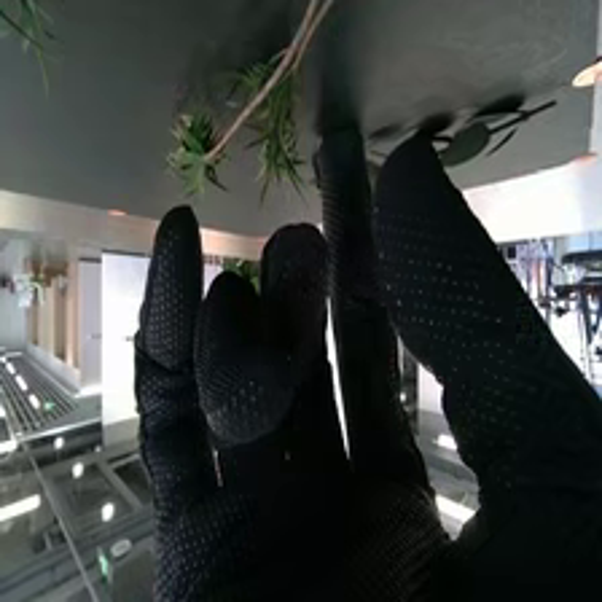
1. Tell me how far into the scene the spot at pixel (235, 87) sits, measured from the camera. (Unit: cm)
11.2 centimetres or so.
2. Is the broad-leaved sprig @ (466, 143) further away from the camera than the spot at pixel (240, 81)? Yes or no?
Yes.
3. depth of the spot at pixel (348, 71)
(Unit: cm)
The camera is 10.5 centimetres from the spot at pixel (348, 71).
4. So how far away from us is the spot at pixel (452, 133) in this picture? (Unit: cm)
The depth is 14.1 centimetres.
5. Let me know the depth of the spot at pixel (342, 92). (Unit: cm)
11.5 centimetres.
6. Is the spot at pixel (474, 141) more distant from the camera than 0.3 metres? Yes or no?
No.
